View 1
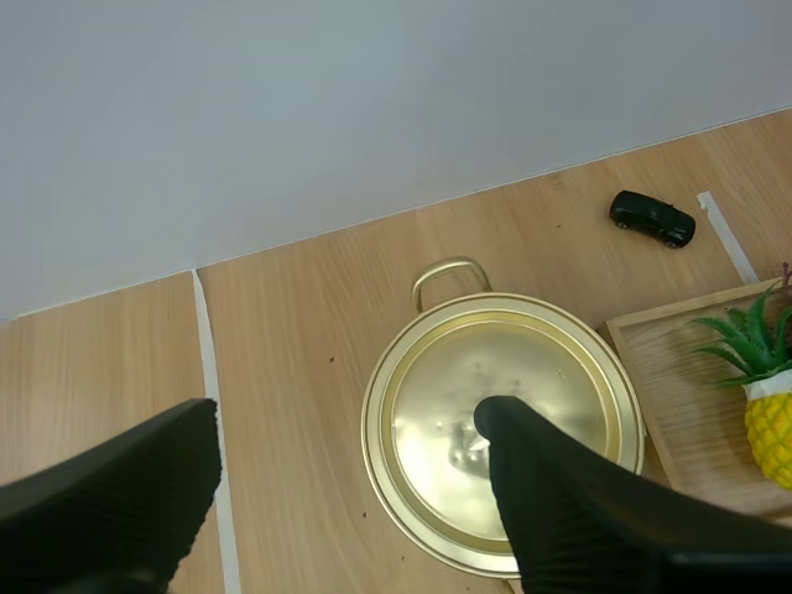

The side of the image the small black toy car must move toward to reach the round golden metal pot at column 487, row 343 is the left.
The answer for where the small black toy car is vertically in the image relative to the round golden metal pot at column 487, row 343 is up.
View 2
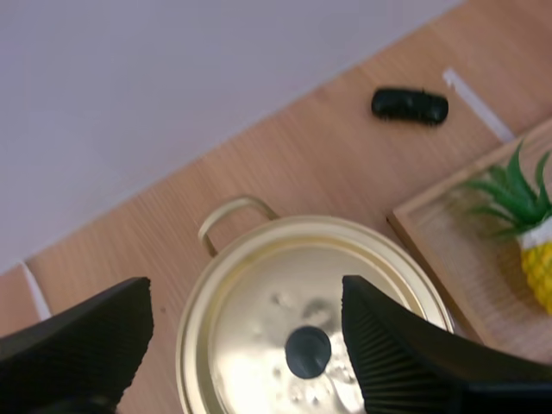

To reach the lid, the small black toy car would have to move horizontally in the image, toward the left.
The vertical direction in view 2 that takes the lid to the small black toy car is up.
